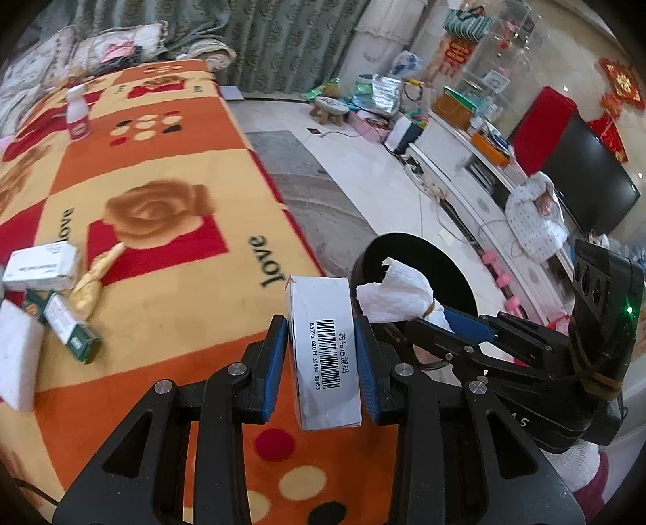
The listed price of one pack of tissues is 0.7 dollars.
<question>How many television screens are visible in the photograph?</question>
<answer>There is one television screen visible.</answer>
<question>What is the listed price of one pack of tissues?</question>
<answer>0.7 dollars</answer>
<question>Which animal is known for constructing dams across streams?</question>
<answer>The beaver is known for constructing dams across streams.</answer>
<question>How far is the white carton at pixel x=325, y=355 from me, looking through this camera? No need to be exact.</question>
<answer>0.10 m</answer>
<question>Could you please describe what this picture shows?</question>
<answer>A black gripper holds a white box with a barcode above a bed with a colourful floral cover, while another black robotic arm, a black bin and a white cabinet with a television appear to the right.</answer>
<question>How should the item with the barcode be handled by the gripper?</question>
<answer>It should be held gently by its opposite sides, with only light pressure so that it is not crushed.</answer>
